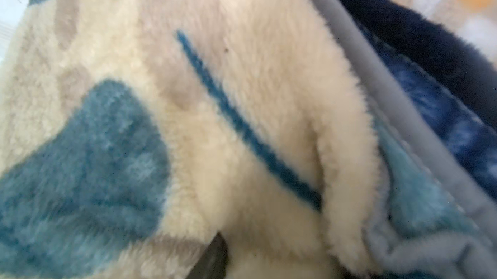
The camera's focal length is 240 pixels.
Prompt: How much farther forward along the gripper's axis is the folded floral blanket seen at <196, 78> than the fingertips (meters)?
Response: 0.017 meters

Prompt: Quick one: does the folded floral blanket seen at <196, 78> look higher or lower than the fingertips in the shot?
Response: higher

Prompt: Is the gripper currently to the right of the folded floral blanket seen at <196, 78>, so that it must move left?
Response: yes

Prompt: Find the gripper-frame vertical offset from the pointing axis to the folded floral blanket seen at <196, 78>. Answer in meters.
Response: 0.058 meters up

